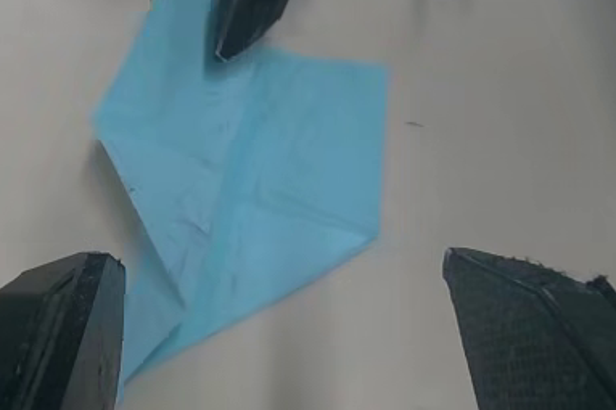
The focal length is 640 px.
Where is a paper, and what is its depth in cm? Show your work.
Pixel: (246, 159)
Opposite edges: (120, 173), (384, 145)
Size in pixels = √((384 - 120)² + (173 - 145)²) = 265 px
True size ≈ 9.0 cm
Distance = focal length × true size / size in pixels = 640 × 9.0 / 265 = 21.7 cm
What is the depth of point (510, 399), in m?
0.078
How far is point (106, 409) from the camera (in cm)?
8.4
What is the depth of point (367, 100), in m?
0.226
